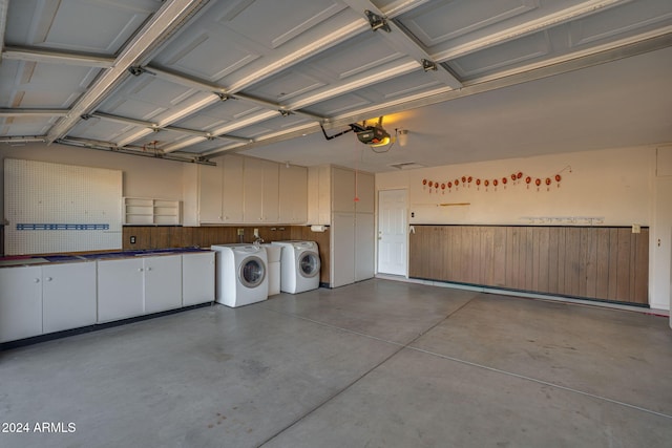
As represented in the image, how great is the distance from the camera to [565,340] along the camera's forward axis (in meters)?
3.60

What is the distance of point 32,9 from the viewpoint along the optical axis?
1.54 metres

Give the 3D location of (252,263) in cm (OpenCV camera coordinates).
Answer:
(-133, 63, 517)

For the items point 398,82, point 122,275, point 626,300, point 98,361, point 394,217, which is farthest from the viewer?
point 394,217

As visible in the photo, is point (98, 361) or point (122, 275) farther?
point (122, 275)

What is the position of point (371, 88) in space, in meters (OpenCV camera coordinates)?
(0.28, -1.09, 2.62)

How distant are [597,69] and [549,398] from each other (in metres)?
2.42

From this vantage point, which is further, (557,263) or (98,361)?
(557,263)

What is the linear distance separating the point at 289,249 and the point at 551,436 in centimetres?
452

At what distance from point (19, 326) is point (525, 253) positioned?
22.4ft

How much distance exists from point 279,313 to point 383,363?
1996 millimetres

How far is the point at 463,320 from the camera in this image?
4305 mm

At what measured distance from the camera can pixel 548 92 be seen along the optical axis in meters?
2.74

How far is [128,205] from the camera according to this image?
463 cm

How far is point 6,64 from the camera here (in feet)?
6.55

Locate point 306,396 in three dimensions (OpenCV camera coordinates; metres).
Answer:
(-0.22, 1.29, 2.45)

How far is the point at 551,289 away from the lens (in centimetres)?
535

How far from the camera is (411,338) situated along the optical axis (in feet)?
11.9

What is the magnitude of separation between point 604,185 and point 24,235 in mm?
7887

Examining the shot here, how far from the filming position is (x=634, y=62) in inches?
87.4

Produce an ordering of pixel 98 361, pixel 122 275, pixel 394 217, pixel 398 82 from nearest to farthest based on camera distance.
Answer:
1. pixel 398 82
2. pixel 98 361
3. pixel 122 275
4. pixel 394 217

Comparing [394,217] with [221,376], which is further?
[394,217]

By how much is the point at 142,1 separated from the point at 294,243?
4642 millimetres
